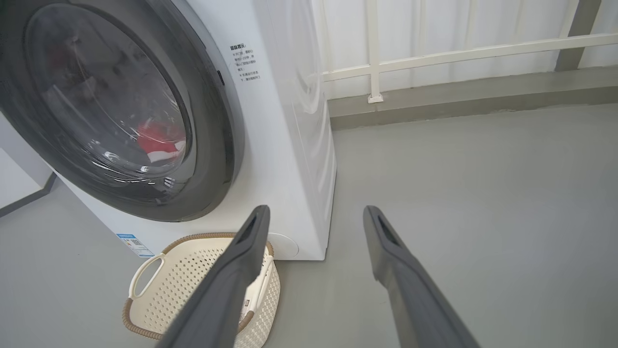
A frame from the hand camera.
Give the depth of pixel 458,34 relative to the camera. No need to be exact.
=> About 1.00 metres.
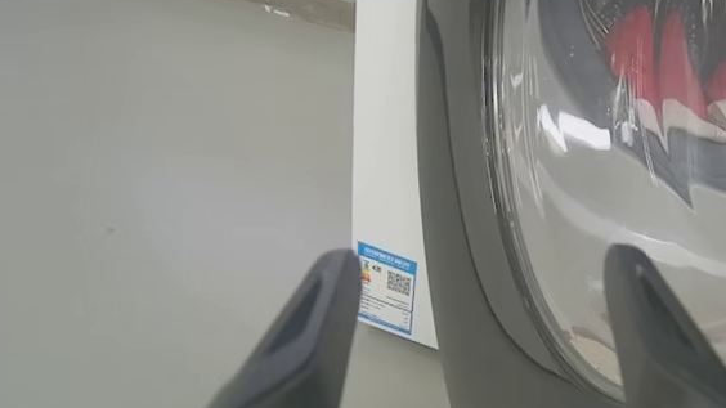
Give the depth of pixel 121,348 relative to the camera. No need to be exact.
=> About 0.75 metres.
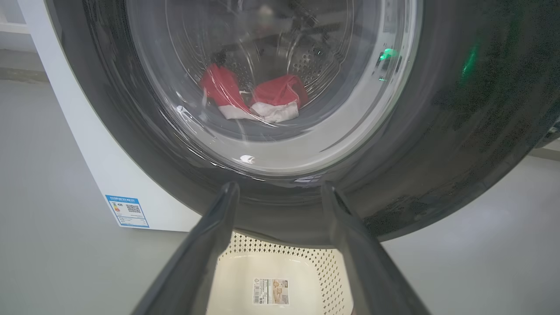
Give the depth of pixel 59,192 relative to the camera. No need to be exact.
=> About 0.59 metres.
